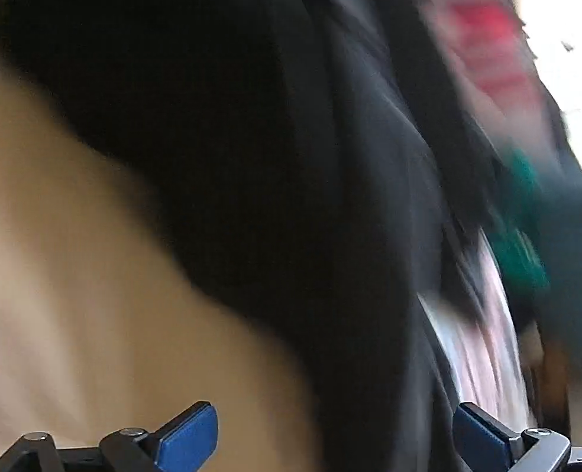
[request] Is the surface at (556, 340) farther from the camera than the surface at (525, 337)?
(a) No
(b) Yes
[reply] (b) Yes
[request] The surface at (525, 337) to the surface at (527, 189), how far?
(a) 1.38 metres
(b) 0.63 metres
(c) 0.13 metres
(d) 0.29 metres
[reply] (b) 0.63 metres
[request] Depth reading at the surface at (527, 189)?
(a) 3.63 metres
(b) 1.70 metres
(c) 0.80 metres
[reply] (b) 1.70 metres
